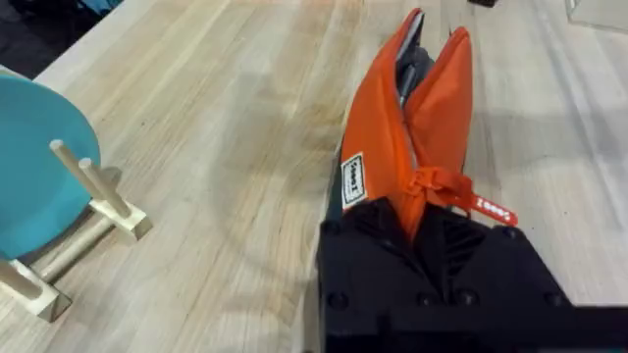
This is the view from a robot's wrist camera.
> Which sits further from the lens, the spot at (206, 226) or the spot at (276, 113)?
the spot at (276, 113)
> Which sits further from the lens, the spot at (465, 327) or the spot at (594, 72)?
the spot at (594, 72)
> Which sits further from the lens, the spot at (581, 200) or the spot at (271, 334)?
the spot at (581, 200)
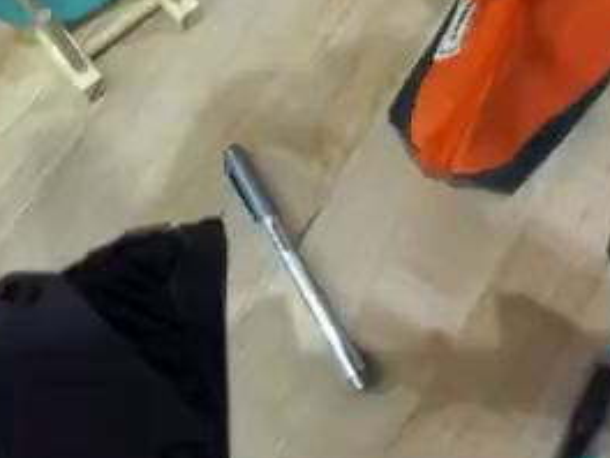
> Which sits further from the lens, the spot at (486, 257) or the spot at (484, 26)?
the spot at (486, 257)
